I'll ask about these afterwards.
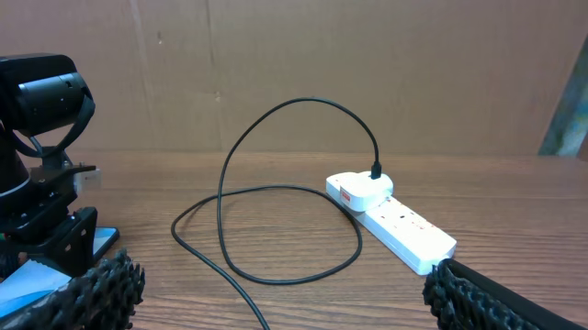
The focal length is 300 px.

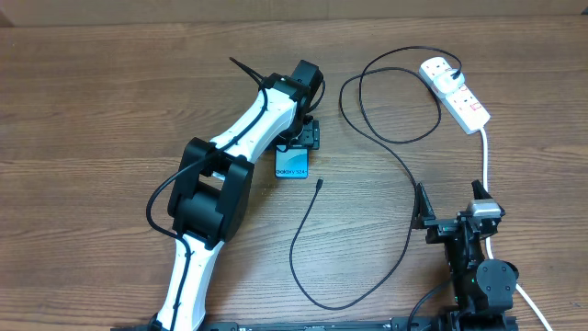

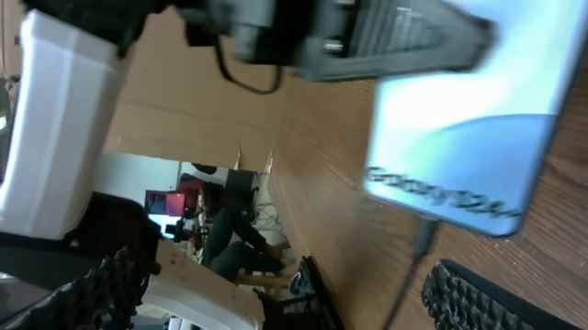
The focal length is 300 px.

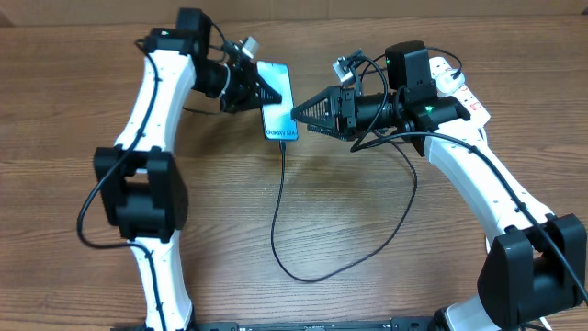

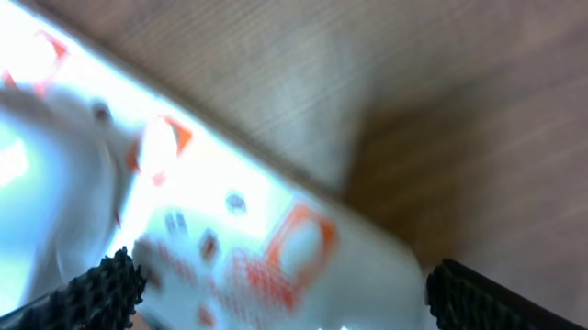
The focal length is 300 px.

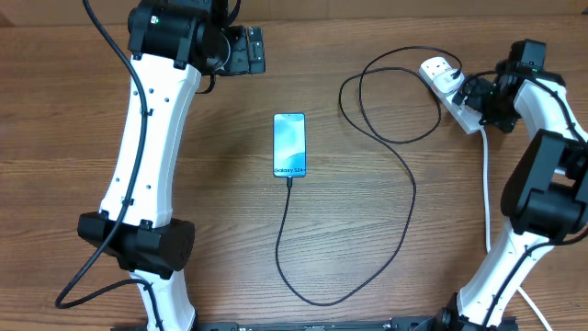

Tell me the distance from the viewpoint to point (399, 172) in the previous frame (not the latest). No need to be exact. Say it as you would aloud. ten centimetres
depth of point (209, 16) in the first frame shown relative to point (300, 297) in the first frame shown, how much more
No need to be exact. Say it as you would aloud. twenty-three centimetres
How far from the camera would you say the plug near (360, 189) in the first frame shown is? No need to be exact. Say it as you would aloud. thirty-nine centimetres
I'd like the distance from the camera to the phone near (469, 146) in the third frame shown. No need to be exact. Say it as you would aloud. eight centimetres
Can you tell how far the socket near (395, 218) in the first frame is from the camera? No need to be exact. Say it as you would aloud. thirty-eight centimetres
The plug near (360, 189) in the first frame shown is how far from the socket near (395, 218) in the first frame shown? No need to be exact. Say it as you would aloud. six centimetres
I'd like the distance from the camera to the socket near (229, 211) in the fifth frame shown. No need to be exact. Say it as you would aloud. nine centimetres
